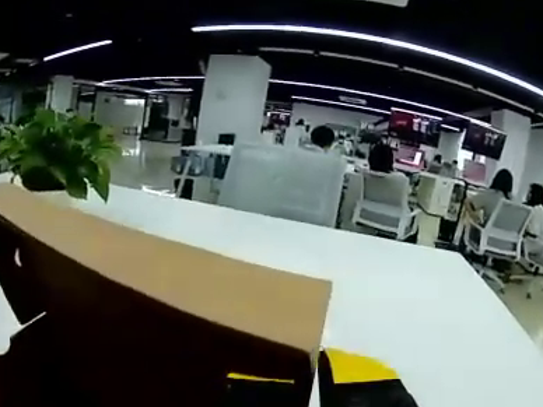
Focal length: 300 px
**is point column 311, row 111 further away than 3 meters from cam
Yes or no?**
Yes

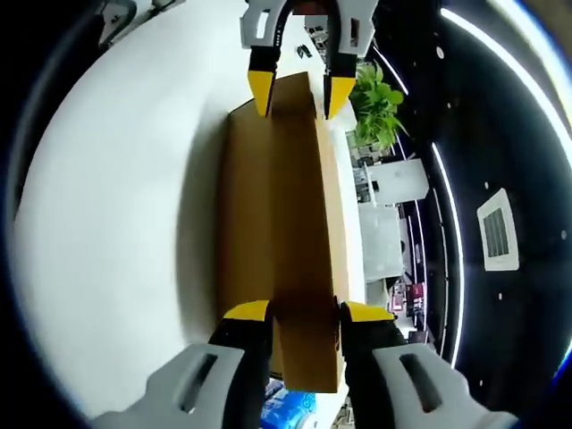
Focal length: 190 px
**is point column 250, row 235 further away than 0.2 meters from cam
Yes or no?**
No

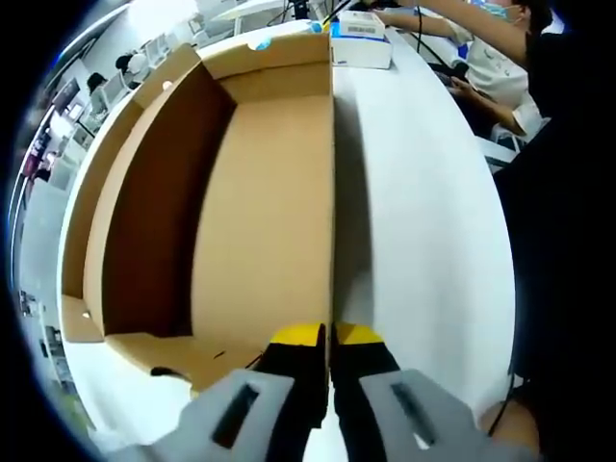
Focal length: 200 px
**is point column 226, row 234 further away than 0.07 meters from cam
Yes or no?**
Yes

